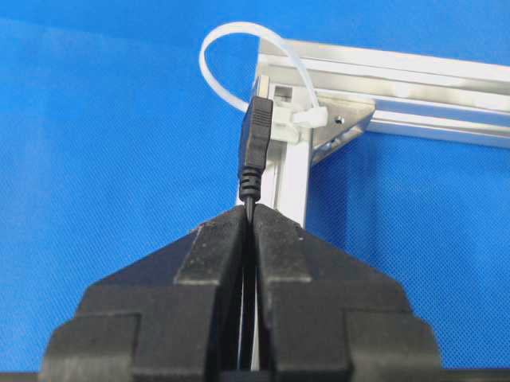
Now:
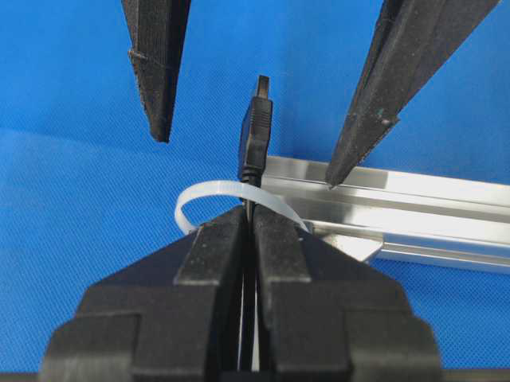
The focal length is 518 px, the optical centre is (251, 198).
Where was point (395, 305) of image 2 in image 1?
on the gripper
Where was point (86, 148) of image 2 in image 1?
[117, 43]
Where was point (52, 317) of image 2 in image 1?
[93, 174]
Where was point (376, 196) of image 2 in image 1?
[368, 70]
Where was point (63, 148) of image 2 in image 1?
[97, 43]
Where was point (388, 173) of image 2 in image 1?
[379, 52]
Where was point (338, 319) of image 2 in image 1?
on the gripper
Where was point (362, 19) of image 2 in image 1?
out of view
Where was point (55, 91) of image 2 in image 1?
out of view
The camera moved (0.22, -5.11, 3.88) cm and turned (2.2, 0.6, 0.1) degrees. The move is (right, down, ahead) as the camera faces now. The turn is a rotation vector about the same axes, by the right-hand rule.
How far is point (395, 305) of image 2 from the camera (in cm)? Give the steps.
Match in image 1: it moves with the camera, so can't triangulate
Depth by eye ≈ 7.9 cm
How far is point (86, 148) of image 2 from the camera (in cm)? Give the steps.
Match in image 1: (117, 43)
Lens distortion: small
Corrected for the turn = (117, 43) rotated by (-2.2, -0.6, -0.1) degrees = (112, 64)
Disparity in y = 64 - 148 = -84 px
Pixels from centre = 64 - 198 = -134 px
Depth = (focal length × move down - pixels from centre × move ahead) / disparity = (518 × (-5.11) - (-134) × 3.88) / (-84) = (-2646.98 - (-519.92)) / (-84) = -2127.06 / (-84) = 25.3 cm
